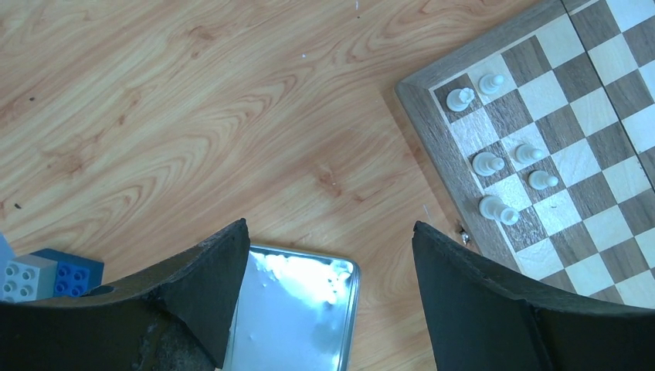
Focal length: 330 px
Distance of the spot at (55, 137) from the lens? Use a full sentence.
From the viewpoint of this photo, the spot at (55, 137) is 32.7 cm away.
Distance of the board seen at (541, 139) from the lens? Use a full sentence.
From the viewpoint of this photo, the board seen at (541, 139) is 27.0 cm away.
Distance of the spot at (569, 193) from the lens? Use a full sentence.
From the viewpoint of this photo, the spot at (569, 193) is 27.2 cm away.
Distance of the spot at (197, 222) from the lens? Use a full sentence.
From the viewpoint of this photo, the spot at (197, 222) is 32.5 cm away.
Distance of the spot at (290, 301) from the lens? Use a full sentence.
From the viewpoint of this photo, the spot at (290, 301) is 32.3 cm away.
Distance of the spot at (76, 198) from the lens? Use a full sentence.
From the viewpoint of this photo, the spot at (76, 198) is 33.1 cm away.
